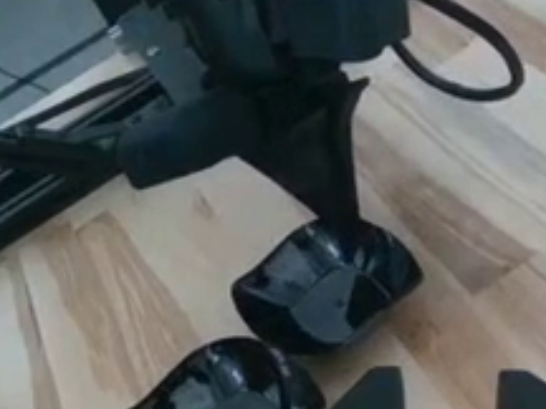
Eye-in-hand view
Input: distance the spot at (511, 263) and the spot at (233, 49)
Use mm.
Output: That's roughly 173 millimetres.
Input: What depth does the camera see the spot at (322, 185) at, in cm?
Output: 43 centimetres from the camera.
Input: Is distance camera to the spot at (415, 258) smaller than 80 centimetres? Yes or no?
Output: Yes
